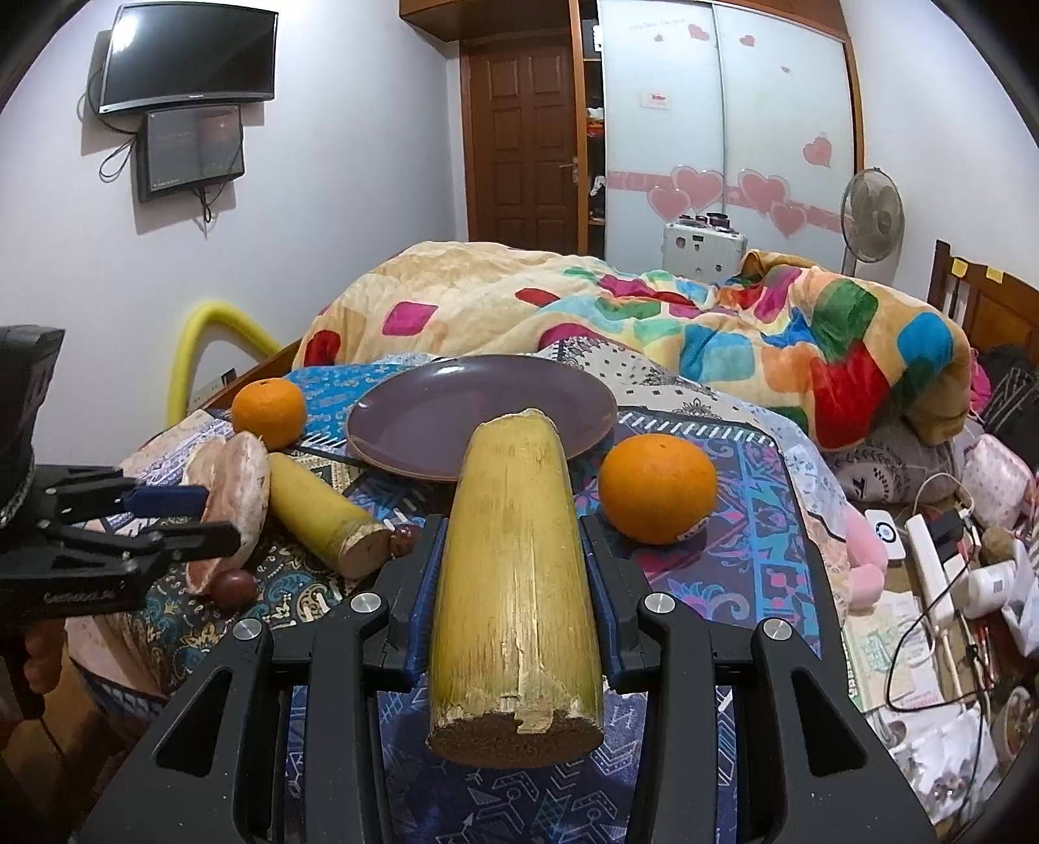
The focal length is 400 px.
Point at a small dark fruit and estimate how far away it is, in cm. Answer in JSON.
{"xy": [232, 590], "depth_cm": 14.8}
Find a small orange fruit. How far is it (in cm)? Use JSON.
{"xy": [658, 485], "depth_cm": 17.4}
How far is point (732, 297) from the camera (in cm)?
89.9
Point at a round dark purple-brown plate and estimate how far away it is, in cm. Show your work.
Position in the image: (413, 426)
Endpoints: (348, 440), (608, 389)
Size in the image = √((608 − 348)² + (440 − 389)²) = 265 px
Physical size ≈ 19.1 cm
Distance = focal length × physical size / size in the image = 400 × 19.1 / 265 = 28.8 cm
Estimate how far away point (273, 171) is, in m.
1.093
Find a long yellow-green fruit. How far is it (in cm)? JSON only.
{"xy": [513, 652], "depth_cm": 6.4}
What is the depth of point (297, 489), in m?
0.190
